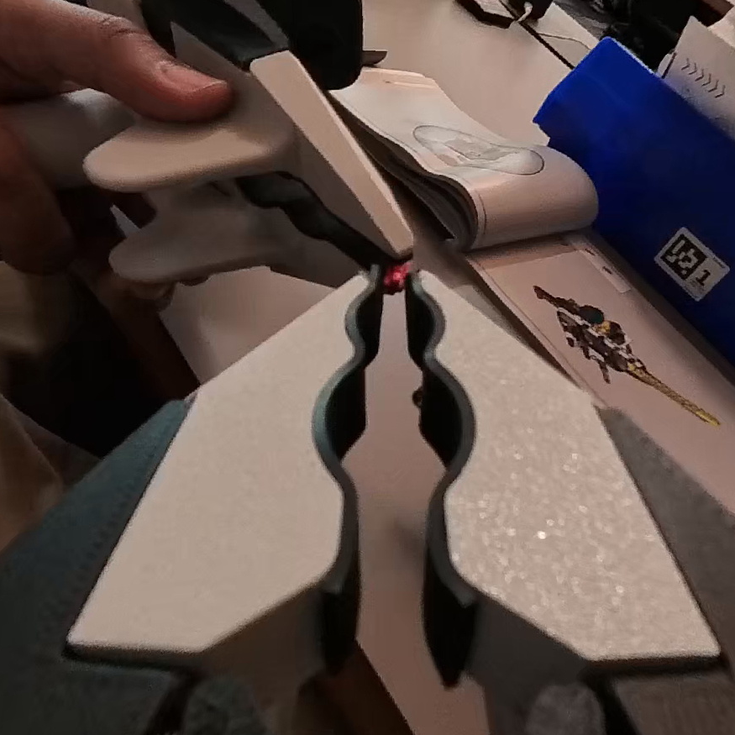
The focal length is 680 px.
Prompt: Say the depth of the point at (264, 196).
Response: 19.2 centimetres

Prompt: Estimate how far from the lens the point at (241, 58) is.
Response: 16.5 centimetres

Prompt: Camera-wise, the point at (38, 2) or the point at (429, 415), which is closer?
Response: The point at (429, 415)

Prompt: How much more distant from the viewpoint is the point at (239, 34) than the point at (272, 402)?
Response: 7.5 centimetres

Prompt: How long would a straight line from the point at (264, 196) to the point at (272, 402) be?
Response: 11.2 centimetres

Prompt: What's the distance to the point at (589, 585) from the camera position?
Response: 7.0 centimetres

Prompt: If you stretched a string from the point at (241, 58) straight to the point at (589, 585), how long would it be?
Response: 14.7 centimetres

